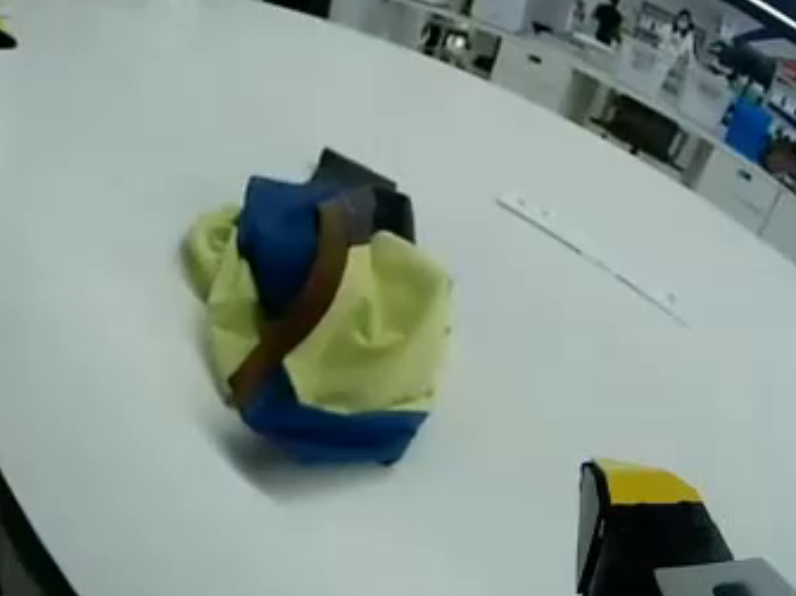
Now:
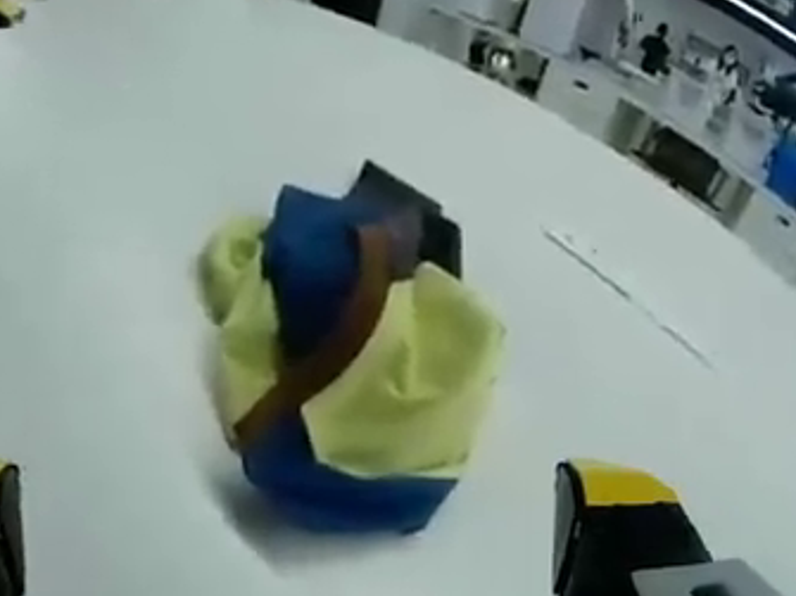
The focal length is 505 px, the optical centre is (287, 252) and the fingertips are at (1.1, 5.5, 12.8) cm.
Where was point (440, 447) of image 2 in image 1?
[407, 384]
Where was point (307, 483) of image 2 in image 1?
[295, 423]
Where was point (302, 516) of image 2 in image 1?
[293, 450]
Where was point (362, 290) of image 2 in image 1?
[325, 258]
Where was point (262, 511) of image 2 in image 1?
[257, 451]
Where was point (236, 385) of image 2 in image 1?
[224, 348]
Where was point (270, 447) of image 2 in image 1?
[260, 396]
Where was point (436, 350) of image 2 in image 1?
[394, 302]
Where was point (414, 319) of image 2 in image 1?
[374, 279]
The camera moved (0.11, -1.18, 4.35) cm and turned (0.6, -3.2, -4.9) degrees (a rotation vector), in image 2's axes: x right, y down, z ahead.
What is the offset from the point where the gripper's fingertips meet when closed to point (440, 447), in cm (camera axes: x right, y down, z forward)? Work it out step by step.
Same point in image 1: (407, 384)
Lens distortion: too large to triangulate
Depth by eye ≈ 22.9 cm
Right of the camera ≈ 7.6 cm
Down from the camera ≈ 9.7 cm
From the fingertips = (right, down, depth) - fingertips = (7.6, 9.7, 22.9) - (1.1, 5.5, 12.8) = (6.5, 4.2, 10.1) cm
Would closing now pinch that exact spot? no
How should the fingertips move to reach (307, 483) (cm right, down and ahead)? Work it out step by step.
Same point in image 1: (295, 423)
Lens distortion: too large to triangulate
Depth by eye ≈ 21.4 cm
Right of the camera ≈ 0.9 cm
Down from the camera ≈ 10.6 cm
From the fingertips = (right, down, depth) - fingertips = (0.9, 10.6, 21.4) - (1.1, 5.5, 12.8) = (-0.2, 5.1, 8.6) cm
Would closing now pinch that exact spot? no
